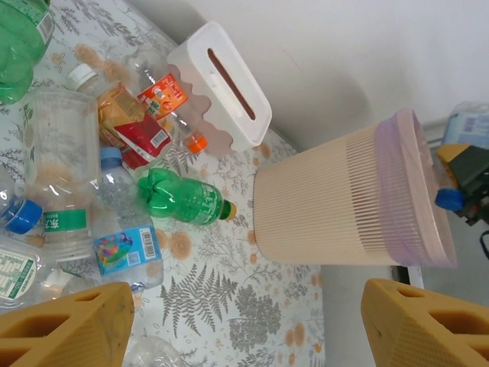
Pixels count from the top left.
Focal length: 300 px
Q1. Sorting detections by x descending, would the smooth matt white plastic cap near (82,73) come after or before an object sitting exactly at the image centre?
A) before
B) after
A1. B)

Q2. A mislabeled point sits on the smooth matt white plastic cap near (82,73) although it was supposed to mark the green bottle near (189,200). Is the mistake an offset to the right or left?
A) left
B) right
A2. A)

Q3. Taking the gripper as zero, is the green bottle near (189,200)'s sideways error toward the camera's right or left?
A) left
B) right
A3. A)

